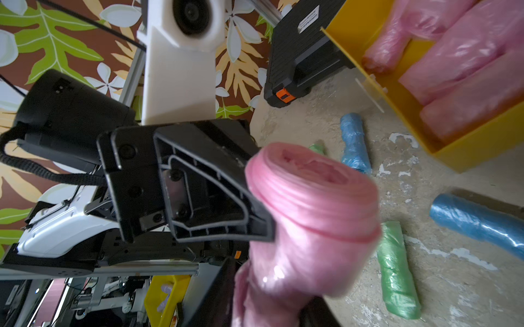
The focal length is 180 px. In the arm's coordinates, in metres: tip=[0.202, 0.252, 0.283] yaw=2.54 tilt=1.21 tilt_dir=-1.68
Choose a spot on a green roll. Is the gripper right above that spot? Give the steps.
Green roll: pixel (399, 292)
Where the gripper would land: (424, 272)
Offset right in the image ≈ -0.026 m
Offset up in the image ≈ -0.020 m
Image right, in the arm's axes = (cos(yaw), sin(yaw)) = (cos(2.54), sin(2.54)) = (-0.824, 0.566)
Image up, in the arm's axes = (-sin(yaw), cos(yaw)) = (-0.566, -0.824)
Move = offset right × image right + offset up × image up = -0.026 × (-0.824, 0.566) + (-0.020) × (-0.566, -0.824) = (0.033, 0.002) m
New position = tip + move = (0.202, 0.252) + (0.033, 0.002) = (0.235, 0.254) m
Distance to move = √(0.033² + 0.002²) = 0.033 m
Lined up (within 0.02 m)? 0.033 ≥ 0.02, so no
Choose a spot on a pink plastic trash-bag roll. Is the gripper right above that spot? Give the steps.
Pink plastic trash-bag roll: pixel (463, 42)
Where the gripper would land: (424, 272)
Offset right in the image ≈ 0.113 m
Offset up in the image ≈ 0.136 m
Image right, in the arm's axes = (cos(yaw), sin(yaw)) = (cos(2.54), sin(2.54)) = (-0.824, 0.566)
Image up, in the arm's axes = (-sin(yaw), cos(yaw)) = (-0.566, -0.824)
Move = offset right × image right + offset up × image up = 0.113 × (-0.824, 0.566) + 0.136 × (-0.566, -0.824) = (-0.170, -0.048) m
New position = tip + move = (0.202, 0.252) + (-0.170, -0.048) = (0.032, 0.204) m
Distance to move = √((-0.170)² + (-0.048)²) = 0.177 m
Lined up (within 0.02 m)? 0.177 ≥ 0.02, so no
